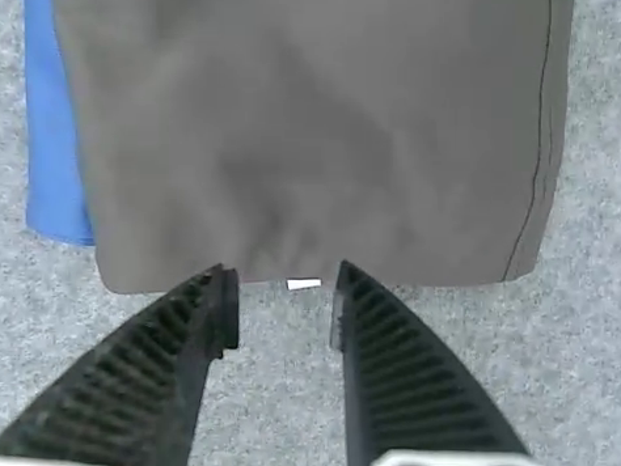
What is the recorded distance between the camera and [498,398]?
0.936 feet

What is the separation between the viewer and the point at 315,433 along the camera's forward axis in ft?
0.898

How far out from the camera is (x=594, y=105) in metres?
0.250

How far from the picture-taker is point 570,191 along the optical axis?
260 millimetres

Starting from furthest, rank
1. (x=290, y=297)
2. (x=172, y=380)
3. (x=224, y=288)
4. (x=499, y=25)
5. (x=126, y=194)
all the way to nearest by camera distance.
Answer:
(x=290, y=297) → (x=499, y=25) → (x=126, y=194) → (x=224, y=288) → (x=172, y=380)

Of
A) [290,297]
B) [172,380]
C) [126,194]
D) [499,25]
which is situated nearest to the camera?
[172,380]

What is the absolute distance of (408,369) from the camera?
10.2 cm

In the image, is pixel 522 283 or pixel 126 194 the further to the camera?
pixel 522 283

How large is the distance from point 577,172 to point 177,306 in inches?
7.94

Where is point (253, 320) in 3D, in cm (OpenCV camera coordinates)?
(-2.4, 3.7, 25.2)

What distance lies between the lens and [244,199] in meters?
0.217

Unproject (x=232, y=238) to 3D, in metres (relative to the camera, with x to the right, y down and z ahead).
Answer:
(-0.029, 0.002, 0.220)

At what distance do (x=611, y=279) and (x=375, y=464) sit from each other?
0.231 meters

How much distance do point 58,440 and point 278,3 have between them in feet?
0.537

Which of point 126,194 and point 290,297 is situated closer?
point 126,194

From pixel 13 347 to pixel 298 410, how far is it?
0.403 ft

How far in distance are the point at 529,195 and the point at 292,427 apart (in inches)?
5.61

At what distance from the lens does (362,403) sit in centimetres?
9.5

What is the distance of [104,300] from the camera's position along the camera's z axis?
23.8 cm

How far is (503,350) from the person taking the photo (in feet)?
0.911

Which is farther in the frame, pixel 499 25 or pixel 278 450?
pixel 278 450

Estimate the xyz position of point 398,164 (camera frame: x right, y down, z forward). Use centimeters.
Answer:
(3.4, -2.7, 23.1)

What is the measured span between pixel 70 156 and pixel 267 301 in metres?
0.100
